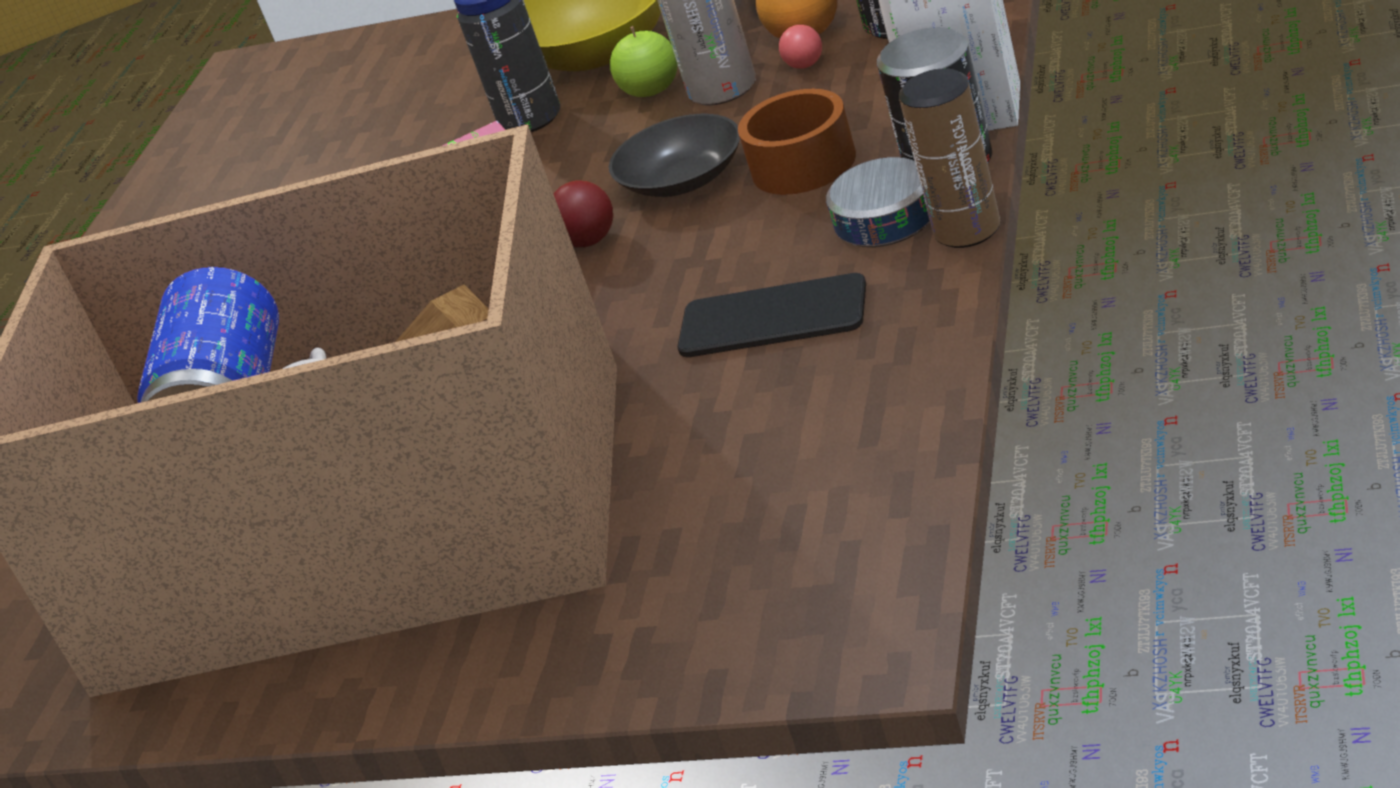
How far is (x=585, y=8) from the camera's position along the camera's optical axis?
7.050 feet

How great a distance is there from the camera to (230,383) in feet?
4.400

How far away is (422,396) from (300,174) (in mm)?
793

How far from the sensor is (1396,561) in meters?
2.377

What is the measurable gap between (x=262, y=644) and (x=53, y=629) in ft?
0.468

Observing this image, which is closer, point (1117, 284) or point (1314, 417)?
point (1314, 417)

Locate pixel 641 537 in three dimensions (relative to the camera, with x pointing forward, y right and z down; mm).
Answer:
(1462, -40, 99)

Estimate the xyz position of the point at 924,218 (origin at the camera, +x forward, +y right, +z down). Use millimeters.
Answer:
(1670, 177, -139)

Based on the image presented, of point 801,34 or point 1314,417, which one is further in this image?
point 1314,417

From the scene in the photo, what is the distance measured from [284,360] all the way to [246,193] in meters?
0.491

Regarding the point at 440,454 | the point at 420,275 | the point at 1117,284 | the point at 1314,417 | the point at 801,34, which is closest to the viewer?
the point at 440,454

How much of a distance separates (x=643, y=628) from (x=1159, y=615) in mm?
1175

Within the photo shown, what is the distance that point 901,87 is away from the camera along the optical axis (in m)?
1.673

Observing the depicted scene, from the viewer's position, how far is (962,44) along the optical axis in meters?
1.674

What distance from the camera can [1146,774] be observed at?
2.230 m

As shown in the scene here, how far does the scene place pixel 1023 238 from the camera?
10.198 feet

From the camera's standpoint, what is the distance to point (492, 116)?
205.6 centimetres

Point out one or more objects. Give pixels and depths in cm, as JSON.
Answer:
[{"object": "can", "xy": [950, 157], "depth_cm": 158.9}]
